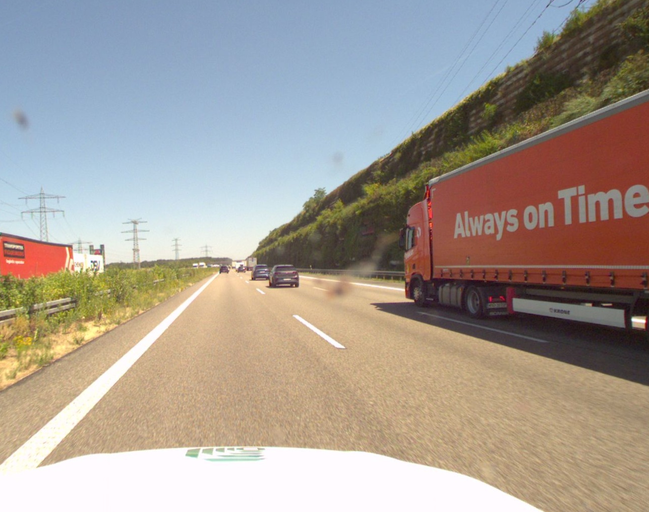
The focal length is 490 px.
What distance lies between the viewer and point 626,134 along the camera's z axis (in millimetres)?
9062

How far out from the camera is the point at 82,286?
13960 mm

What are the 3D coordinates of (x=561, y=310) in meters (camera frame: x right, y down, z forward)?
(4.40, 1.06, 10.74)

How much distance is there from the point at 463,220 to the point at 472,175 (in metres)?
1.21

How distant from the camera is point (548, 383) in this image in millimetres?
6611

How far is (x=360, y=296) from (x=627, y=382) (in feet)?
53.1

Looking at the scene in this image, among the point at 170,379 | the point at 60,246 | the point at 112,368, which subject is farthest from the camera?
the point at 60,246

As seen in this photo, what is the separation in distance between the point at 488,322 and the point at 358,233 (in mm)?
51048

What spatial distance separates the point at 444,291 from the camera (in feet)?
51.9

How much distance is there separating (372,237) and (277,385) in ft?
171

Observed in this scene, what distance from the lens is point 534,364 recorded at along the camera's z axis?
25.7 ft

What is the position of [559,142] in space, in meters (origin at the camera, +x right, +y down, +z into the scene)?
(4.27, -2.12, 10.56)

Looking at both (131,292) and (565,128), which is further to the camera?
(131,292)

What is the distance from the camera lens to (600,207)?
963cm

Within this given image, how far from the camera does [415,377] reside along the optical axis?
22.3ft

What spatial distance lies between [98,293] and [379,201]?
141ft

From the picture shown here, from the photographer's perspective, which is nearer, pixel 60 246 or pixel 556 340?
pixel 556 340

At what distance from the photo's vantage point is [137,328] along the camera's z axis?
11400 millimetres

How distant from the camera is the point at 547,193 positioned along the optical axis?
11004 millimetres

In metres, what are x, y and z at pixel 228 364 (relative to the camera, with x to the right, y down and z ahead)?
(-1.53, 1.66, 7.36)

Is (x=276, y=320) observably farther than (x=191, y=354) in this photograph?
Yes

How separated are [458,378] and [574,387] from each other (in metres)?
1.21

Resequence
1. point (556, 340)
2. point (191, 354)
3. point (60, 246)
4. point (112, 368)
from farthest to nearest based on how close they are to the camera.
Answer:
point (60, 246) > point (556, 340) > point (191, 354) > point (112, 368)
